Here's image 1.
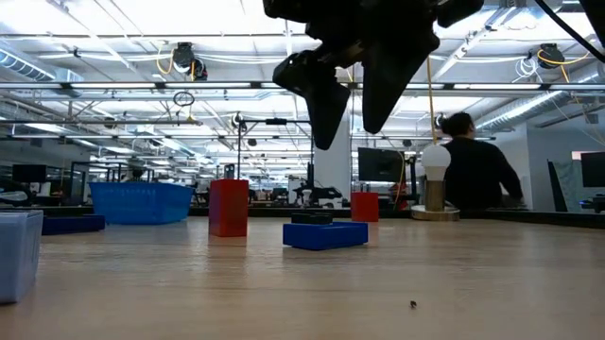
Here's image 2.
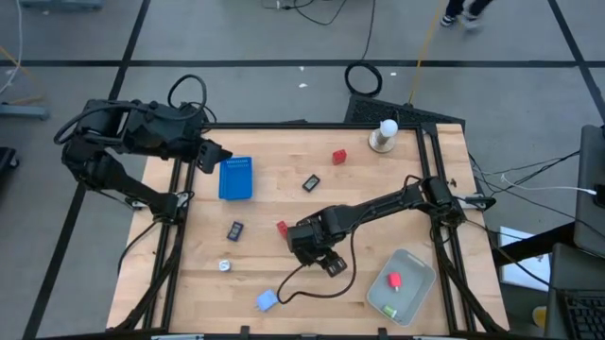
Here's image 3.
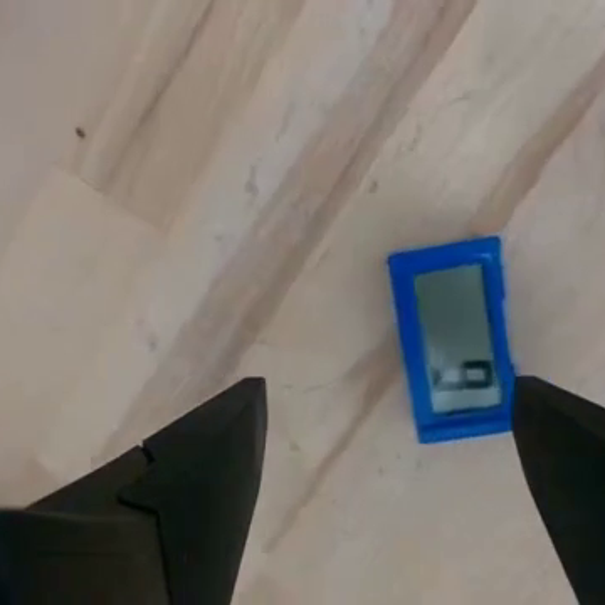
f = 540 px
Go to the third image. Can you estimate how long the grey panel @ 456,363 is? About 1.8 in
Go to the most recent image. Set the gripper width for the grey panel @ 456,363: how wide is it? About 0.8 in
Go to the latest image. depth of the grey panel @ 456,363 About 6.8 in
